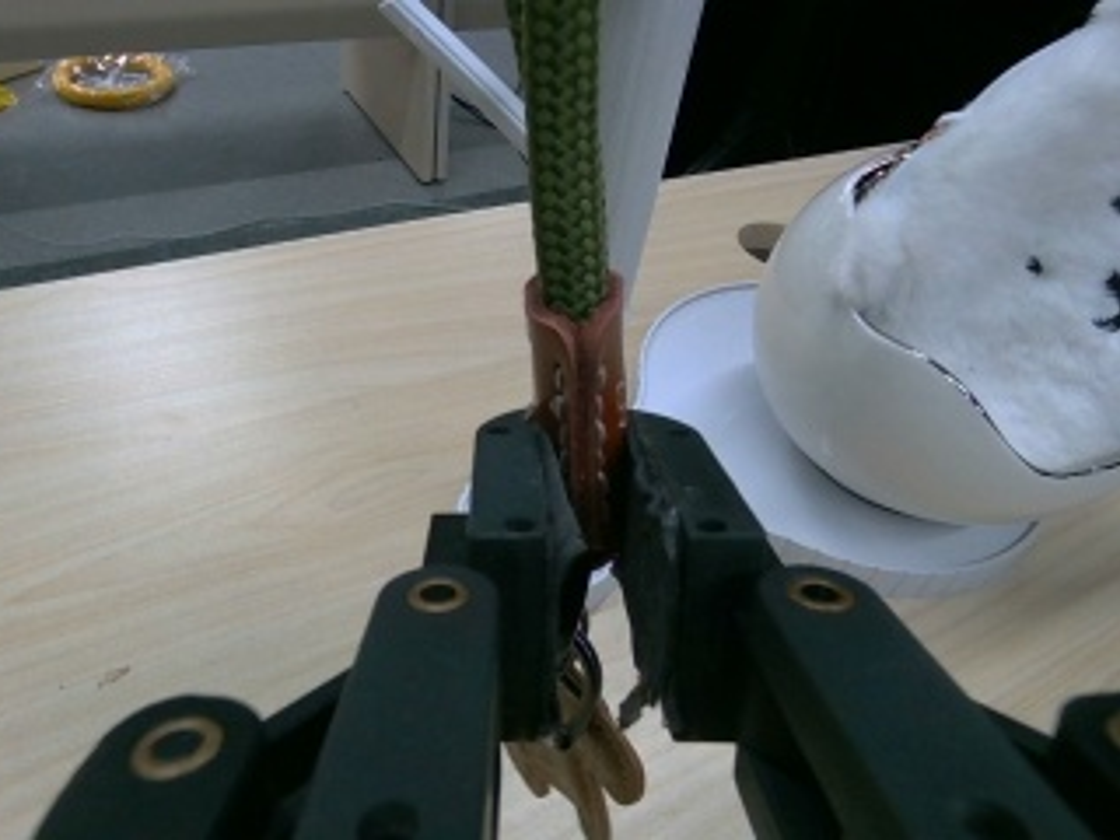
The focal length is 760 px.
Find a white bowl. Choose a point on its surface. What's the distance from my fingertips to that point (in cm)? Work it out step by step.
Where the fingertips would meet: pixel (586, 470), depth ~ 11.4 cm
White bowl: pixel (883, 418), depth ~ 22.6 cm
Ahead = object depth - fingertip depth = 22.6 - 11.4 = 11.2 cm
Right of the fingertips ~ 9.8 cm
Down from the fingertips ~ -0.8 cm
Distance = sqrt(ahead**2 + right**2 + down**2) = sqrt(11.2**2 + 9.8**2 + (-0.8)**2) = 14.9 cm
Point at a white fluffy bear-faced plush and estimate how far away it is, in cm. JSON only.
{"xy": [1048, 257], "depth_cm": 22.3}
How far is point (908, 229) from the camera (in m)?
0.211
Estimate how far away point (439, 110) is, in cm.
164.2
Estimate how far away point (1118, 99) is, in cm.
19.8
